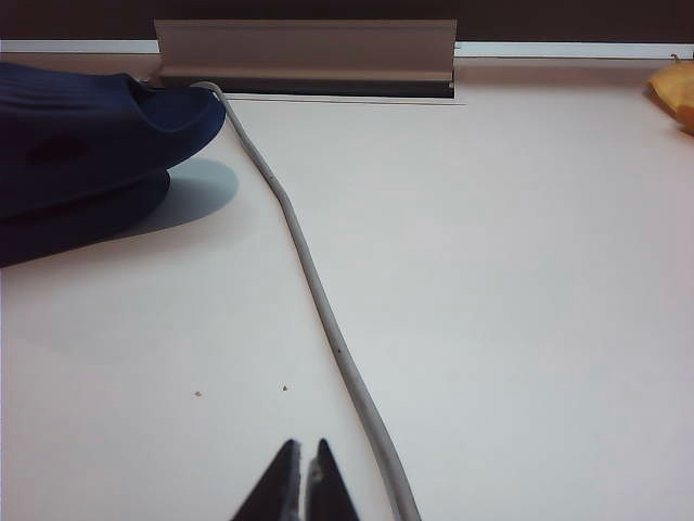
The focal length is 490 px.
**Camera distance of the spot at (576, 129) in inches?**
18

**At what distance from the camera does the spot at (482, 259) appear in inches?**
12

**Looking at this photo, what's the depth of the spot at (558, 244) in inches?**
13

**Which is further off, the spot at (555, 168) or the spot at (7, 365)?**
spot at (555, 168)

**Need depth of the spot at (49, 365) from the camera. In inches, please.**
10

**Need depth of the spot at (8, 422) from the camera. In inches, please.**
9

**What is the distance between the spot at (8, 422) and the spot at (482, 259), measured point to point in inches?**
11

